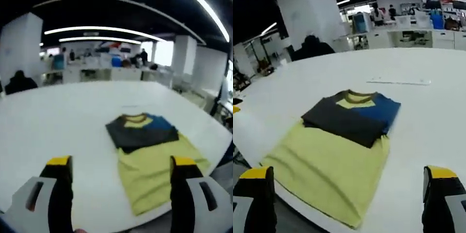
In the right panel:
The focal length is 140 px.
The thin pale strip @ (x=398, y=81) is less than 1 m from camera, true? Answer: yes
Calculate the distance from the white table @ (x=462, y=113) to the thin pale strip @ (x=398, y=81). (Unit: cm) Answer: The distance is about 31.4 cm.
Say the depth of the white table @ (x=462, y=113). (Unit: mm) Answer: The depth is 325 mm.
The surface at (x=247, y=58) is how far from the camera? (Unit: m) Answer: Roughly 4.435 m.
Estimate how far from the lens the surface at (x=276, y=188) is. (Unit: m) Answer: 0.304 m from the camera.
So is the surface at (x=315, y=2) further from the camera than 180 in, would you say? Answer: no
